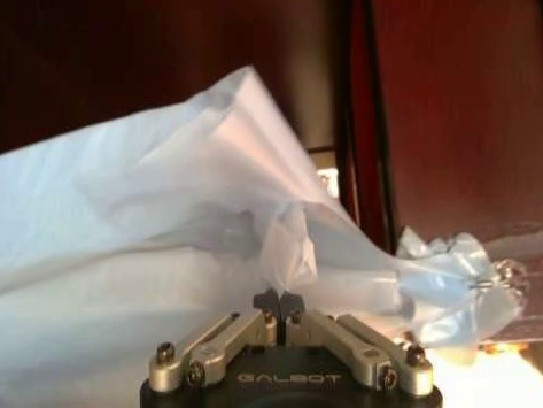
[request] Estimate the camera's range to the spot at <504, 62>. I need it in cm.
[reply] 29.6
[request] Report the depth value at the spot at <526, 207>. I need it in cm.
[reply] 27.9
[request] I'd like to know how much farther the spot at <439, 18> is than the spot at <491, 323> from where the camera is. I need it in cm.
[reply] 5.6
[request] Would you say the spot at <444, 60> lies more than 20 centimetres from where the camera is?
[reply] Yes
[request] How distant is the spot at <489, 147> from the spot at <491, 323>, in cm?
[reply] 10.1
